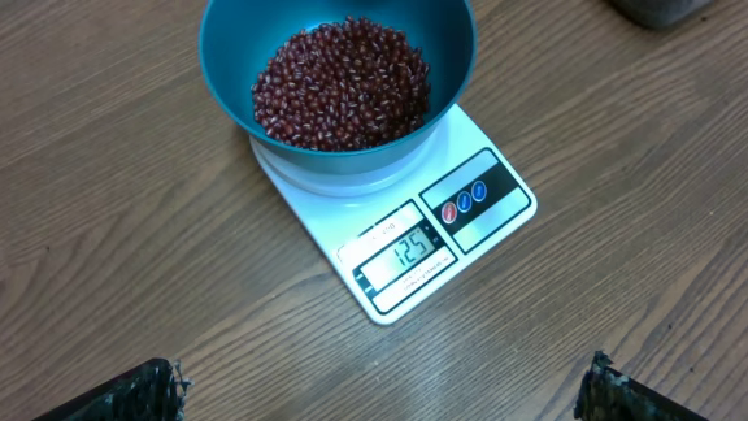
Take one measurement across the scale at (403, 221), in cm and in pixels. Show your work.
Real size ≈ 15.1 cm
Opposite edges: (313, 238), (471, 121)
Size in the image = √((471 - 313)² + (238 - 121)²) = 197 px
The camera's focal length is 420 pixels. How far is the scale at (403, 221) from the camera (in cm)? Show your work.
Distance = focal length · real size / size in the image = 420 · 15.1 / 197 = 32.2 cm
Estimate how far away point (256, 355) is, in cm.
29.1
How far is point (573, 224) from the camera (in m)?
0.33
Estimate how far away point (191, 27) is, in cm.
38.1
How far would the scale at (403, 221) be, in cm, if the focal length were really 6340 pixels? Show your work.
Distance = focal length · real size / size in the image = 6340 · 15.1 / 197 = 486.0 cm
